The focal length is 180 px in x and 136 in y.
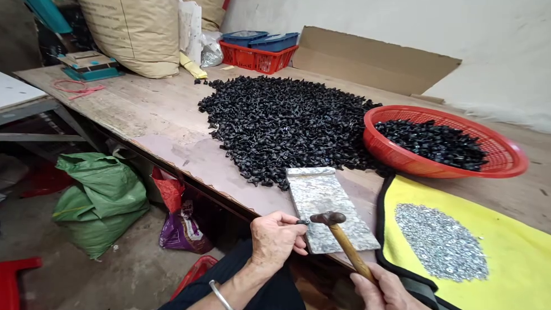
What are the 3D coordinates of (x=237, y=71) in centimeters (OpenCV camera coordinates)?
(-18.6, -52.0, 87.1)

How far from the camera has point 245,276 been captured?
20.2cm

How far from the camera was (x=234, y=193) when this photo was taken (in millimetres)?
341

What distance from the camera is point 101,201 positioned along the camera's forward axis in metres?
0.517

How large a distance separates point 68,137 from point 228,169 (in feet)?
2.392

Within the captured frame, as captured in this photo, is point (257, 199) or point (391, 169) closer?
point (257, 199)

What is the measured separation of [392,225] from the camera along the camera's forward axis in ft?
1.148

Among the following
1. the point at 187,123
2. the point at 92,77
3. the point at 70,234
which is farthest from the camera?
the point at 70,234

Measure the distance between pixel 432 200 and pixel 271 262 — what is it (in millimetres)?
402

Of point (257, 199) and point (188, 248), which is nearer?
point (257, 199)

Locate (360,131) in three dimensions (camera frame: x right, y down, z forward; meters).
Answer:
(0.231, -0.084, 0.591)

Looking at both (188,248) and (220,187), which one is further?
(188,248)

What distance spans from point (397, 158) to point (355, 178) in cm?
9.4

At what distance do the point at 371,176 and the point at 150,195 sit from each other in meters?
0.944

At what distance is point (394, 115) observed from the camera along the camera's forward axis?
60.4cm

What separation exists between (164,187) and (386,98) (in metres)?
0.966

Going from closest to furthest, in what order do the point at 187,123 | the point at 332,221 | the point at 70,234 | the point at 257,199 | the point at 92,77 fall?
the point at 332,221 < the point at 257,199 < the point at 187,123 < the point at 92,77 < the point at 70,234

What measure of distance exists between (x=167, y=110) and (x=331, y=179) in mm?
540

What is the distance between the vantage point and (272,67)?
34.81 inches

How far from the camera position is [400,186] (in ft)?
1.472

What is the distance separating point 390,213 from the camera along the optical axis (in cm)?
37.3

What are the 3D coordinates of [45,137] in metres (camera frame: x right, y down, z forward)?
(-0.863, -0.098, 0.497)

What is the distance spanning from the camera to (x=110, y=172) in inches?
19.80
